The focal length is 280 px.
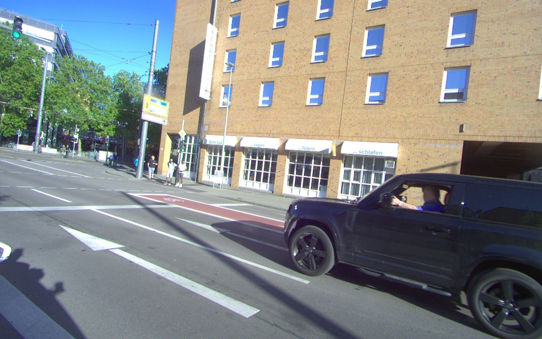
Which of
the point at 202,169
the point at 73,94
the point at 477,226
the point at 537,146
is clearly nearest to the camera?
the point at 477,226

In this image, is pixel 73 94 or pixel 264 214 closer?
pixel 264 214

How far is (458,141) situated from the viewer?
1413cm

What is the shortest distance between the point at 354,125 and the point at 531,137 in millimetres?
8092

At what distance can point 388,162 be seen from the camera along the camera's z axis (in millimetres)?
15596

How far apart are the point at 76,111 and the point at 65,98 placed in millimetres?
3874

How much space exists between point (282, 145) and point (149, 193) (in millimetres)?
9332

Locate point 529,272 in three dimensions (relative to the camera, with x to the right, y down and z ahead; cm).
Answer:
(320, 114, 346)

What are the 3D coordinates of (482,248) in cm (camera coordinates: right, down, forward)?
(261, 85, 346)

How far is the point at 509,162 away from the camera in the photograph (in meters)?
20.1

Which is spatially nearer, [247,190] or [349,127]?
[349,127]

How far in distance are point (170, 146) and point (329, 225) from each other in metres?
24.4

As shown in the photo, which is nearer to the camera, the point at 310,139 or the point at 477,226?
the point at 477,226

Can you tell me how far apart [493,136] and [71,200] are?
17672 mm

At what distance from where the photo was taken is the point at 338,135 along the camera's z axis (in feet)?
57.0

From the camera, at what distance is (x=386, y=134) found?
15895 mm

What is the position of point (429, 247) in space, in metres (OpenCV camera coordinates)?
(2.11, 0.91, 3.75)

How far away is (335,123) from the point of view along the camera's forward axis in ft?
57.5

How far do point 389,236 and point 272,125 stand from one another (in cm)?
1653

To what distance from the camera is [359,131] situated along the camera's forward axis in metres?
16.7

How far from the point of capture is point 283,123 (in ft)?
63.9

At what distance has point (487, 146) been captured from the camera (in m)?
15.1

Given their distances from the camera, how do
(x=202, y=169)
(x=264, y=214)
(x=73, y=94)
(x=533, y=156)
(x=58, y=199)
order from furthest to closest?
(x=73, y=94) → (x=202, y=169) → (x=533, y=156) → (x=264, y=214) → (x=58, y=199)
